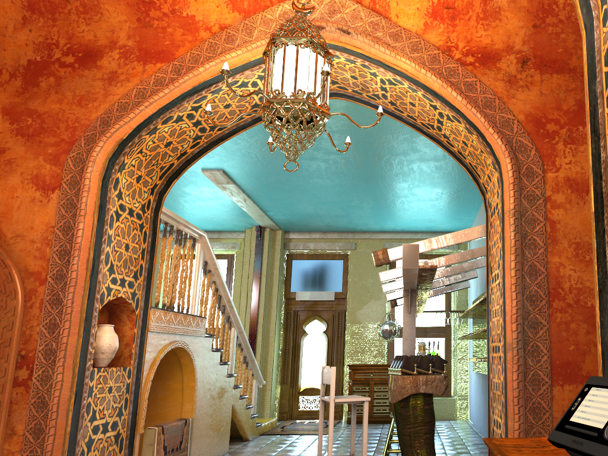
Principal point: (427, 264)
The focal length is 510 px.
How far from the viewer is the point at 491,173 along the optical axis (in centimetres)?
498

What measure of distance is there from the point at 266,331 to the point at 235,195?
3.55 metres

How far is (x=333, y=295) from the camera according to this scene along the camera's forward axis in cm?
1212

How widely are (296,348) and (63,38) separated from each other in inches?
334

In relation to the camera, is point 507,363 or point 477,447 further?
point 477,447

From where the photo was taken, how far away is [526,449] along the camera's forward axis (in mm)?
2176

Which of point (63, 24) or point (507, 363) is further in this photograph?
point (63, 24)

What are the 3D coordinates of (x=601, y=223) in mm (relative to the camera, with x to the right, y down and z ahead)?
(767, -178, 2216)

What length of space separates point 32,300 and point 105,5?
2.70m

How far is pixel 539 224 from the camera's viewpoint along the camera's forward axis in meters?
4.45

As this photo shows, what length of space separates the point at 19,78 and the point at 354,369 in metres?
8.09

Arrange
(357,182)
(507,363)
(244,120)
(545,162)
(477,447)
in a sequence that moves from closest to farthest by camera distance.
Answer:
(507,363), (545,162), (244,120), (477,447), (357,182)

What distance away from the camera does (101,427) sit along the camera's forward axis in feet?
14.9

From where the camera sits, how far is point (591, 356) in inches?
168

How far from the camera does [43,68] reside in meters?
4.58

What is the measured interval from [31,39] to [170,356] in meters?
3.68

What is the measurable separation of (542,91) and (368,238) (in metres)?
8.09

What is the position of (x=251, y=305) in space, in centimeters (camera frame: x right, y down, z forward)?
(-391, 93, 1137)

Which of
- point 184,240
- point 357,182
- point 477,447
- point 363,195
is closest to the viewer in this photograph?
point 184,240

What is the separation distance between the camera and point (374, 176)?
8.55 metres

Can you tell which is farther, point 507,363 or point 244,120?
point 244,120

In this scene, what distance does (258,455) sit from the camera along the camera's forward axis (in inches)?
298

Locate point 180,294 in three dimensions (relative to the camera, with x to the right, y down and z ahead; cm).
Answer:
(-305, 38, 628)
